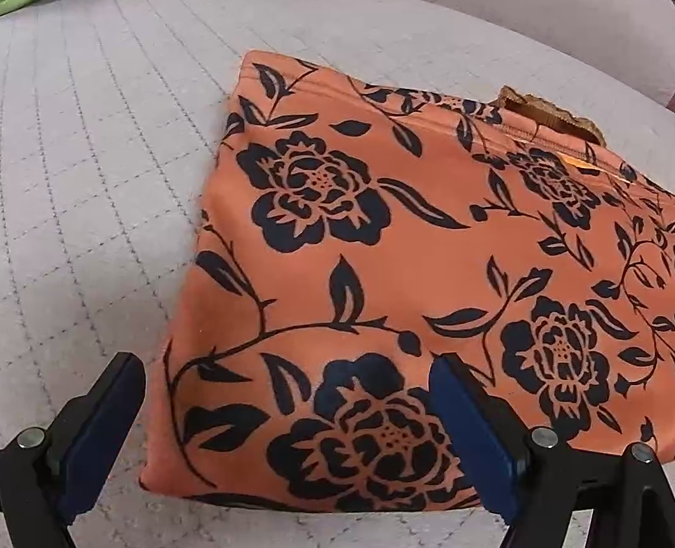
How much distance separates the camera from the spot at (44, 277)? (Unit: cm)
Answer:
16 cm
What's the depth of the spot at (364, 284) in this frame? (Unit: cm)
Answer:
17 cm
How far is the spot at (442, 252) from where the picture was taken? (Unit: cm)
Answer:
19 cm
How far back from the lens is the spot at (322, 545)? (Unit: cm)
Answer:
13 cm
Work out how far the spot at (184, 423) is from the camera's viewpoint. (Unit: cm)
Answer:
12 cm
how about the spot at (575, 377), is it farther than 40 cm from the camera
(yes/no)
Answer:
No
